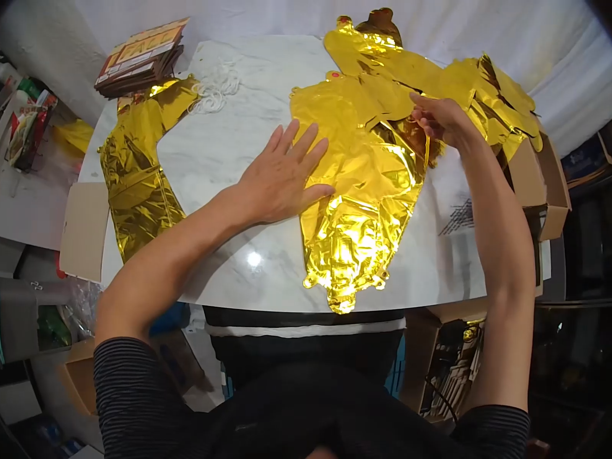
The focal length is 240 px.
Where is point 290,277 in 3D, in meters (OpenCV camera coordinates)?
(-0.022, 0.068, 0.328)

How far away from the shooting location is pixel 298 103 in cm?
37.9

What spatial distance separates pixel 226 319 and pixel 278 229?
0.25 m

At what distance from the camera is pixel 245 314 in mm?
451

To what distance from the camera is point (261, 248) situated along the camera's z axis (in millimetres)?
336

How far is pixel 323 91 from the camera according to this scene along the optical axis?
0.39m

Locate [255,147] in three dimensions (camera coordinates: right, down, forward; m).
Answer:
(-0.082, -0.135, 0.363)

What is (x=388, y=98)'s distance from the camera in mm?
389

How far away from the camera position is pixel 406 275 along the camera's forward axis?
34.3 cm

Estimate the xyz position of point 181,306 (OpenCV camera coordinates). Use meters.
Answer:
(-0.478, 0.302, 0.785)

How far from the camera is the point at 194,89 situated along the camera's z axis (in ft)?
1.20

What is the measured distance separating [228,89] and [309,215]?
29.6cm

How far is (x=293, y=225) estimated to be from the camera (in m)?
0.34

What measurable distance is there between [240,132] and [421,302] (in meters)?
0.42

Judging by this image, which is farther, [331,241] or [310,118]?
[310,118]

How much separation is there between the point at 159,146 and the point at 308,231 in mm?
313

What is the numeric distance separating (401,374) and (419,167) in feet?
1.99

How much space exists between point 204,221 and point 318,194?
0.16 metres

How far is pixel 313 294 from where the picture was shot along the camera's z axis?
32.7 cm
